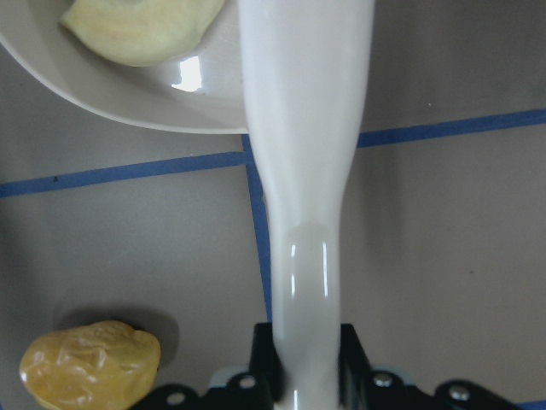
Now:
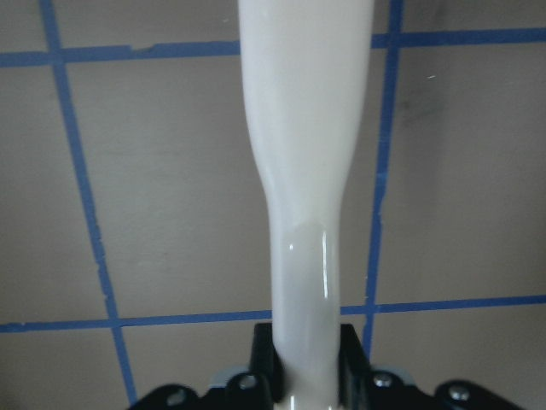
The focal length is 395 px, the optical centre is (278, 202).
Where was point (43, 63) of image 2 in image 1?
[239, 161]
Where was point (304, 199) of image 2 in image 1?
moved
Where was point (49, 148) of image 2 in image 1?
[235, 248]
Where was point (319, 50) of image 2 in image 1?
moved
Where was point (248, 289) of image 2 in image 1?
hidden
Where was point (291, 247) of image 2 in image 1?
moved
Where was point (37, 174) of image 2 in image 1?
[220, 277]
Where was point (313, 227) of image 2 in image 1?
moved
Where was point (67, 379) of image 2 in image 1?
out of view
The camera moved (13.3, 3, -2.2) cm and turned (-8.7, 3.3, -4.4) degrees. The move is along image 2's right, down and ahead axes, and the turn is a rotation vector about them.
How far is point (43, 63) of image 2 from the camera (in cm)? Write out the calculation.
In image 1: (239, 161)
Lens distortion: small
Corrected for the turn = (239, 161) rotated by (8.7, -3.3, 4.4) degrees = (220, 95)
Disparity in x = 220 − 43 = 177 px
Pixels from centre = 220 − 278 = -58 px
Depth = (focal length × move right − pixels from centre × move ahead) ÷ disparity = (395 × 13.3 − (-58) × (-2.2)) ÷ 177 = (5253.5 − 127.6) ÷ 177 = 5125.9 ÷ 177 = 29.0 cm
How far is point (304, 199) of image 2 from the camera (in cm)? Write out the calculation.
In image 1: it moved, so can't triangulate
Estimated depth ≈ 11.9 cm
